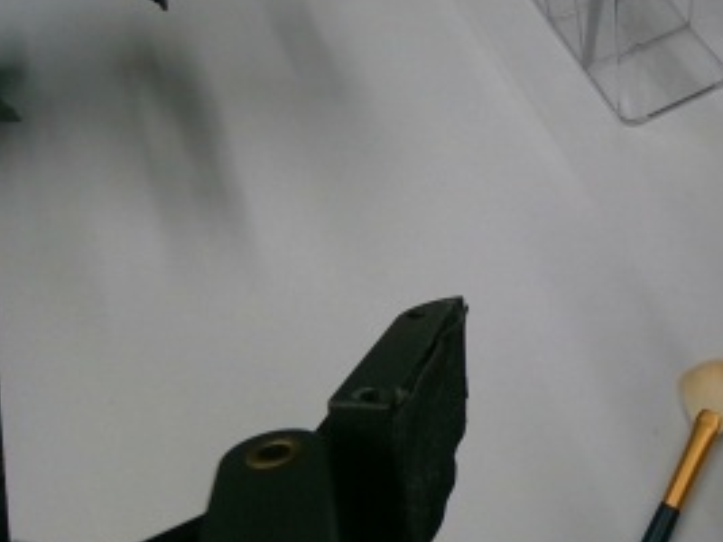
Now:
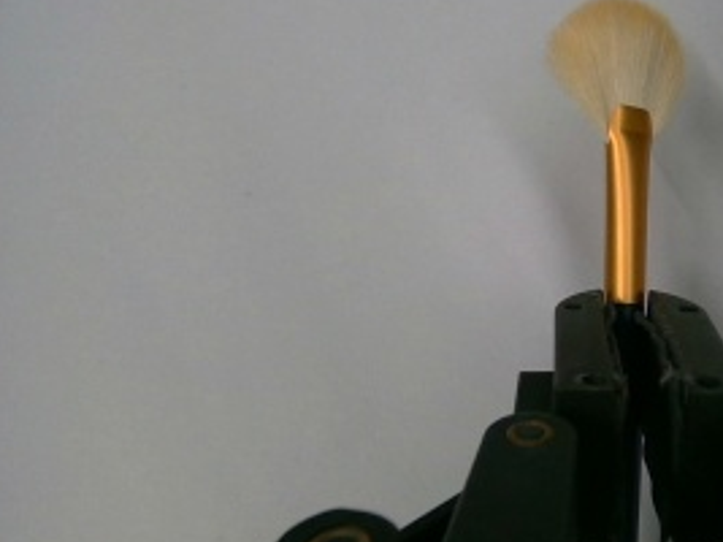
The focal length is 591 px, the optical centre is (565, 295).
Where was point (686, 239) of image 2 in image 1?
[703, 469]
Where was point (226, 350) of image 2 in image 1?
hidden
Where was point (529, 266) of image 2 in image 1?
[602, 484]
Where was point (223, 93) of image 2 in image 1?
hidden
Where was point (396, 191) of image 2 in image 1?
[516, 430]
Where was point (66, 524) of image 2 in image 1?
out of view
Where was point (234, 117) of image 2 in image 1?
hidden
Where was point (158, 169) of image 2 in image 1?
hidden
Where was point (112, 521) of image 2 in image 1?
out of view
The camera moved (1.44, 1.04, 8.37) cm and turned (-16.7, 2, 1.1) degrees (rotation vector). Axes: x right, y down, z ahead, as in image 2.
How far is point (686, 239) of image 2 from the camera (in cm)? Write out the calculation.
Same point in image 1: (703, 469)
Lens distortion: small
With the camera's turn undone = (703, 469) rotated by (16.7, -2, -1.1) degrees = (678, 289)
Shift in y = 289 − 239 = 50 px
Pixels from centre = 289 − 295 = -6 px
Depth = (focal length × move down − pixels from centre × move ahead) ÷ shift = (591 × 1.04 − (-6) × 8.37) ÷ 50 = (614.64 − (-50.22)) ÷ 50 = 664.86 ÷ 50 = 13.3 cm
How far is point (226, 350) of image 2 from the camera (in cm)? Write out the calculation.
Same point in image 1: hidden, so can't triangulate
Depth by eye ≈ 13.8 cm
